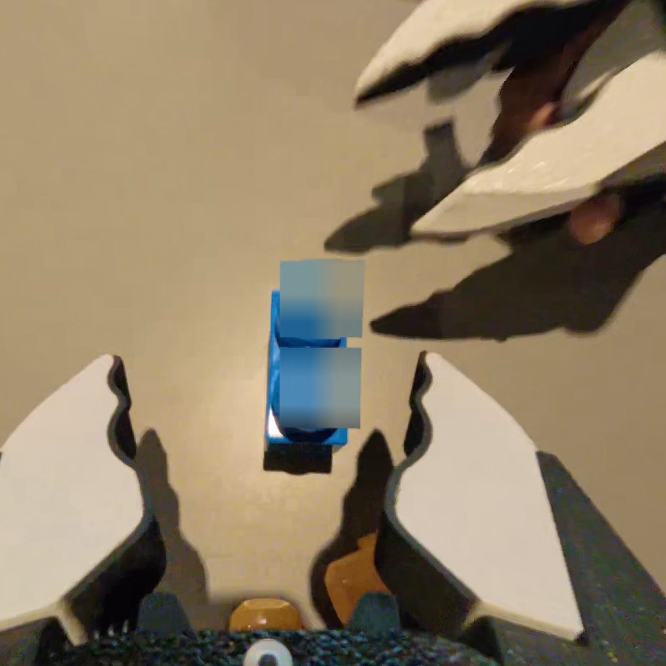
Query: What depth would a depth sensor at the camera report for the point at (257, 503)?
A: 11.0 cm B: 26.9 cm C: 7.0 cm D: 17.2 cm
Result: D
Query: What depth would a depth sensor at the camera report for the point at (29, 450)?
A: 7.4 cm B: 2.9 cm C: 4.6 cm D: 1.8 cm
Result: A
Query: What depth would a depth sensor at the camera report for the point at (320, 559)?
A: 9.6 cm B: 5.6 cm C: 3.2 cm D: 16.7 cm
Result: D
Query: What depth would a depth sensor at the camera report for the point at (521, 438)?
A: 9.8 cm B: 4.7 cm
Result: A
